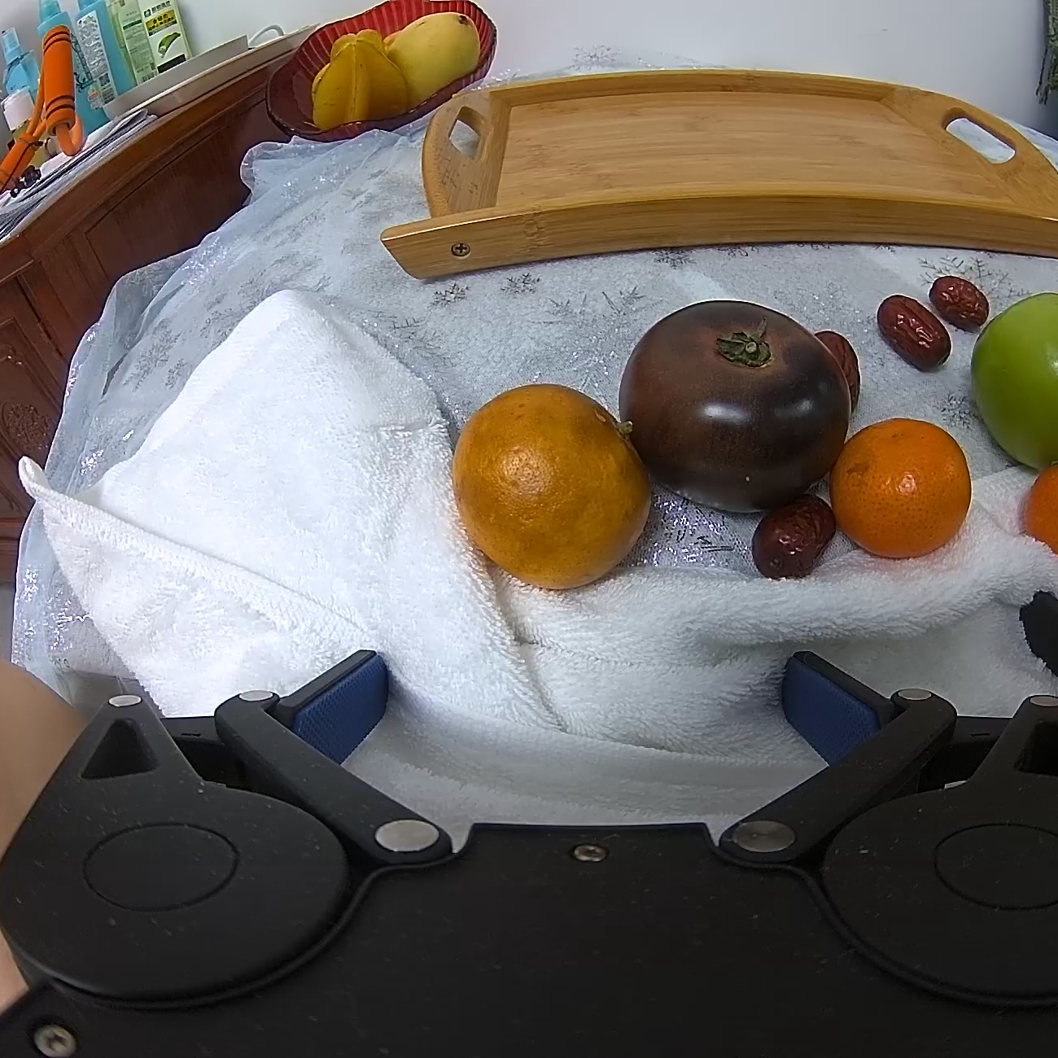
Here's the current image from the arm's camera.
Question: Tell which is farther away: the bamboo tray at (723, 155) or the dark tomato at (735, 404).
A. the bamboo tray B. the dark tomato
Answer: A. the bamboo tray

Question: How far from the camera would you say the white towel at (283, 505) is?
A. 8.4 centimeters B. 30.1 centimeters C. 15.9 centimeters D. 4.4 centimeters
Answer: C. 15.9 centimeters

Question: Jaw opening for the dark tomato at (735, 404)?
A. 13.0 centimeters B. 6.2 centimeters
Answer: B. 6.2 centimeters

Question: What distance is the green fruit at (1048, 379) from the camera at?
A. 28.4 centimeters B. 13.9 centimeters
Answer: B. 13.9 centimeters

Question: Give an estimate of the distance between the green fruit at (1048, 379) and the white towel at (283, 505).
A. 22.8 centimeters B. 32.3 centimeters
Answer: A. 22.8 centimeters

